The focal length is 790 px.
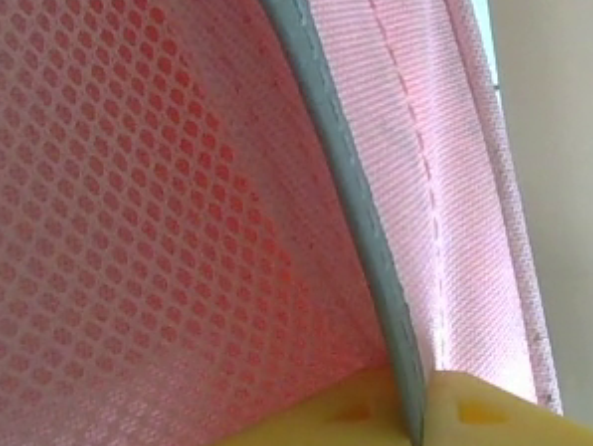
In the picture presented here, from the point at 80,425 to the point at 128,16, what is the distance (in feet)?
0.182

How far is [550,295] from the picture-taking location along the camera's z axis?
0.739 meters

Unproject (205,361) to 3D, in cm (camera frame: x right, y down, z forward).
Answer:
(-1.3, 1.9, 11.8)

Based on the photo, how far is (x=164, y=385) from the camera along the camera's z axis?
11.6 centimetres

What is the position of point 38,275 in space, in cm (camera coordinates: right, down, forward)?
(-3.3, 0.7, 11.0)

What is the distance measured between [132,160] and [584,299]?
676 mm

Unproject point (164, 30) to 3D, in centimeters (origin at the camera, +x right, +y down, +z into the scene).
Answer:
(-1.9, -2.8, 11.4)

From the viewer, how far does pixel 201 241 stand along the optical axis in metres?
0.118

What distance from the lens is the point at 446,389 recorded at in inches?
3.42

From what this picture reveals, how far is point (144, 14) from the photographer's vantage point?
0.113 metres

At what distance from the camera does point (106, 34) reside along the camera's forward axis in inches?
4.46

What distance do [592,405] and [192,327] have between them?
70.6 cm

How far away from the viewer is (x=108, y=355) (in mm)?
114

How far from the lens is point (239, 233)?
118mm

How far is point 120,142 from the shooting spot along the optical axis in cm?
11.5

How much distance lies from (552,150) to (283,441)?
2.212 feet

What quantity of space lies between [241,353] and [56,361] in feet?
0.082

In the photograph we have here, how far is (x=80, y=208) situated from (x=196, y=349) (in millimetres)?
26
